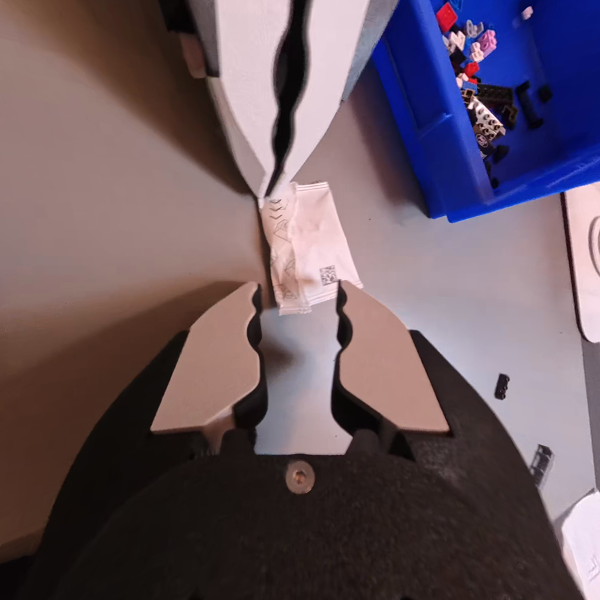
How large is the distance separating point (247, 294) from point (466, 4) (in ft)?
1.192

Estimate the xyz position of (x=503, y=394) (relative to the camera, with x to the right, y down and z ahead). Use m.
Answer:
(0.181, 0.084, 0.224)

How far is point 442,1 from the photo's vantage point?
230mm

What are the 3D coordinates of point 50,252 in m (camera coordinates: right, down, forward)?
(-0.111, -0.021, 0.112)

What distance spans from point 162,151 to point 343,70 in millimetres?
97

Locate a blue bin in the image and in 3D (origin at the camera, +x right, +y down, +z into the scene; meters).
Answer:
[454,156], at (0.098, -0.091, 0.159)

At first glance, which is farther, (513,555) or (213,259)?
(213,259)

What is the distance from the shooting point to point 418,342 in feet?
0.288

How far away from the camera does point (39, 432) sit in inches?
4.17

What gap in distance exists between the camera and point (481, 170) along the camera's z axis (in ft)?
0.516

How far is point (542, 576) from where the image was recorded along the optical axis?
4.1cm

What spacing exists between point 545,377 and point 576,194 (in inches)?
9.03

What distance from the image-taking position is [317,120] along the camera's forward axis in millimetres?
122

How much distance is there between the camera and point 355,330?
0.093m

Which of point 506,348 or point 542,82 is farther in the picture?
point 542,82

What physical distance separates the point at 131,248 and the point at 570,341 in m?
0.428

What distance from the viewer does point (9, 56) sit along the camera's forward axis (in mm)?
111

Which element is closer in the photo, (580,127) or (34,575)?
(34,575)
